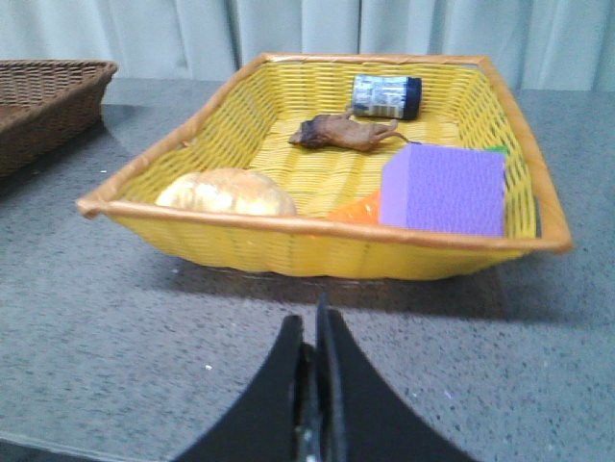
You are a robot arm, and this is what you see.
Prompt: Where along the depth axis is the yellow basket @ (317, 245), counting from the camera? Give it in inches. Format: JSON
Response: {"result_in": 11.0}

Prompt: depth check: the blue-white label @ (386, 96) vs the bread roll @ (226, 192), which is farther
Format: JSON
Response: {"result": "blue-white label"}

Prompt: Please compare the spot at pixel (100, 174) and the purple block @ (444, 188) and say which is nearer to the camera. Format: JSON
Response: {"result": "purple block @ (444, 188)"}

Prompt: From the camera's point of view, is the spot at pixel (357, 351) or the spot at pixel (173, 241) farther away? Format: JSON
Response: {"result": "spot at pixel (173, 241)"}

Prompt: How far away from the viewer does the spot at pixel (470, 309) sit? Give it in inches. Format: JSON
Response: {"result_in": 12.1}

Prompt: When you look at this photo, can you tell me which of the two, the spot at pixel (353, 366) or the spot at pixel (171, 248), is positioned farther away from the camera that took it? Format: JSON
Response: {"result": "spot at pixel (171, 248)"}

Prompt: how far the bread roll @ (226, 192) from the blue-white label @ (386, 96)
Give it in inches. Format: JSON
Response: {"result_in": 11.3}

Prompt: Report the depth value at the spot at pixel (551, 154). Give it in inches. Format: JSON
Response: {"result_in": 19.7}

